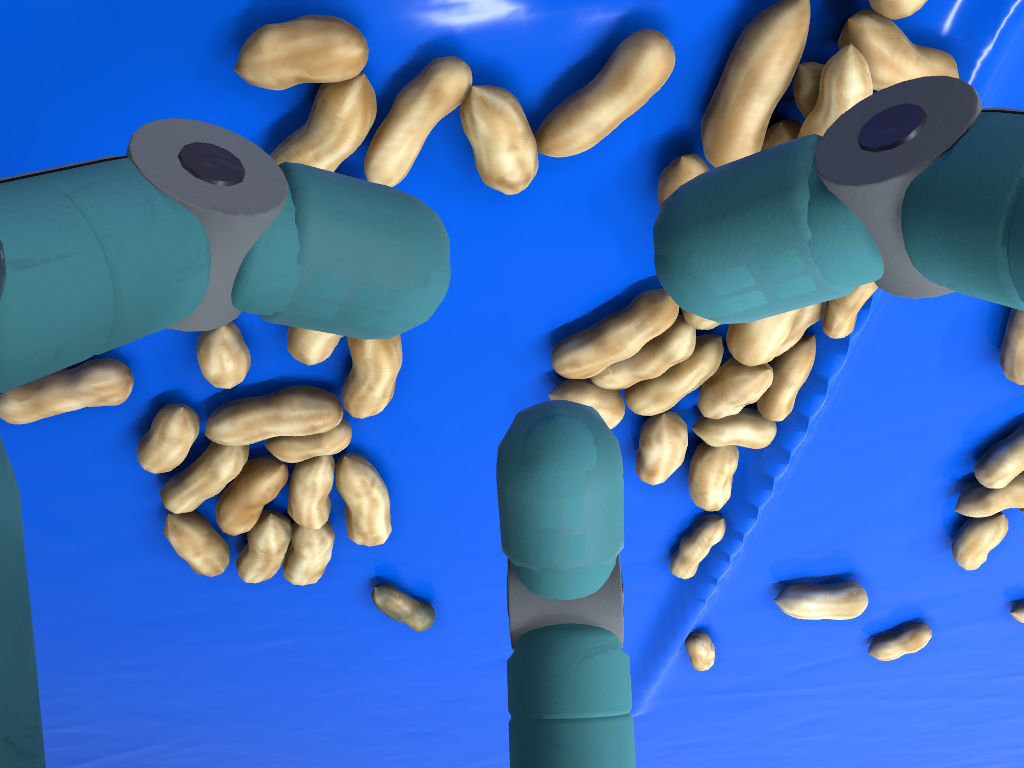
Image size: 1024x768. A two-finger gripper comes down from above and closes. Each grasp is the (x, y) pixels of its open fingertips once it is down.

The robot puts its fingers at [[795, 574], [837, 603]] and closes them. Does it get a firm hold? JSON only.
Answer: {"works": true}

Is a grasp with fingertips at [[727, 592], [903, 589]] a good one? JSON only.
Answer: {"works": true}

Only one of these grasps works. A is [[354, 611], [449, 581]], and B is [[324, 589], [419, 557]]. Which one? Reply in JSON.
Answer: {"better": "A", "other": "slips"}

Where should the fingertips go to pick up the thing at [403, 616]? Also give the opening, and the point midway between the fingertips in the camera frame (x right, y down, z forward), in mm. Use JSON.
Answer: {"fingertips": [[335, 565], [462, 626]], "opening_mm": 87, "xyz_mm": [-54, 106, 485]}

